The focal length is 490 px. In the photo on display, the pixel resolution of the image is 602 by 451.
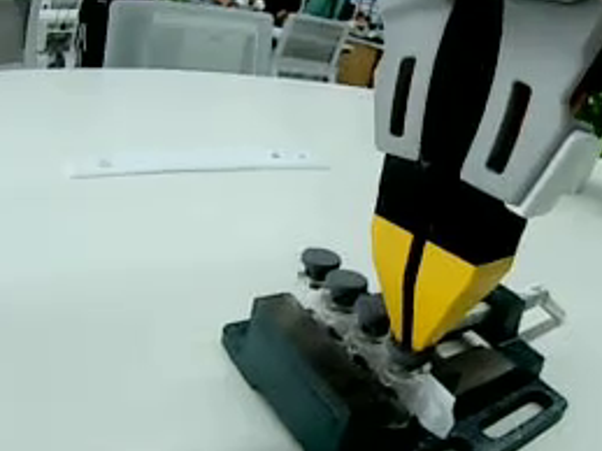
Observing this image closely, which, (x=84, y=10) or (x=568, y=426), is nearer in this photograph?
(x=568, y=426)

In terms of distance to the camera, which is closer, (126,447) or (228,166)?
(126,447)

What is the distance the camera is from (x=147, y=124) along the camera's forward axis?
0.628 m

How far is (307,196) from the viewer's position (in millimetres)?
491

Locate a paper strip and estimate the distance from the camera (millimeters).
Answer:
(201,159), 531 millimeters

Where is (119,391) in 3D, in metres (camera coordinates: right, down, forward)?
(-0.091, 0.076, 0.216)

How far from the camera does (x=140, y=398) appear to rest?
215 millimetres

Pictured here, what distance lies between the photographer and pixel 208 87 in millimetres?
915

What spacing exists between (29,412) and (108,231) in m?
0.184

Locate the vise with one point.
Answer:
(393, 431)

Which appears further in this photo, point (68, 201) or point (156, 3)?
point (156, 3)

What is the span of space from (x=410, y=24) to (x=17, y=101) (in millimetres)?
748

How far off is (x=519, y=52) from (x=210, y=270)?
0.255 metres

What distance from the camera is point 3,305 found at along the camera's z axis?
25.4cm

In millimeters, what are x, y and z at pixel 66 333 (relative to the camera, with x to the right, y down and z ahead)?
(-133, 55, 245)

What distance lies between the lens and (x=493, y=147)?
0.130 meters

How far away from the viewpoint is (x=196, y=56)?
1.254 meters

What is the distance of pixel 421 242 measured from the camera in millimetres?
167

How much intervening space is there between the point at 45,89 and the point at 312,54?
2.775 metres
